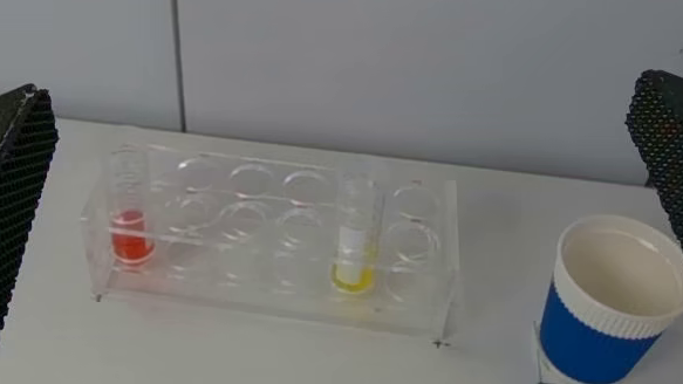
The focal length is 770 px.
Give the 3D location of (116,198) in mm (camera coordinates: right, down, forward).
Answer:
(-154, 4, 511)

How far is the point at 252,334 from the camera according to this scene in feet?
1.661

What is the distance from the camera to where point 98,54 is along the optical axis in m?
0.605

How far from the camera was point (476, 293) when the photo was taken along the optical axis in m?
0.547

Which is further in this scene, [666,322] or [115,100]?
[115,100]

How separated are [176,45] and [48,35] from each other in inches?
4.19

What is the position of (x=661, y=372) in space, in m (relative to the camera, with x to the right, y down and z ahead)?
(0.204, 0.115, 0.515)

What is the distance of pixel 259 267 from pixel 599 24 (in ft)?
0.987

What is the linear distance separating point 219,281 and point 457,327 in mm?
163

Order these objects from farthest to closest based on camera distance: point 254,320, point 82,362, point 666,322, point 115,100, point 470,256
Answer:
point 115,100
point 470,256
point 254,320
point 82,362
point 666,322

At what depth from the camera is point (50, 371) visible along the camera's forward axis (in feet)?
1.553

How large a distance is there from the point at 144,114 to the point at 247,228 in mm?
161

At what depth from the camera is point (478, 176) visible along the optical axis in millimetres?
633

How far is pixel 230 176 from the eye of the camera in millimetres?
599

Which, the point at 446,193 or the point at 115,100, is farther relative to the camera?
the point at 115,100

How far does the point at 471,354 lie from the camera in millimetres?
511

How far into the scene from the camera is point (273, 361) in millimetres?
494

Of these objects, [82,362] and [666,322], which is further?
[82,362]

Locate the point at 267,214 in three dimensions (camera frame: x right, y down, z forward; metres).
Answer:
(-0.057, 0.016, 0.573)

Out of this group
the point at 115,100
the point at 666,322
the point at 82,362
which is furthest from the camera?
the point at 115,100

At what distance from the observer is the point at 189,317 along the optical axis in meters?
0.510

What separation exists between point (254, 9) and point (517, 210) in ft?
0.836

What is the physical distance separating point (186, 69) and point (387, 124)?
0.171 metres
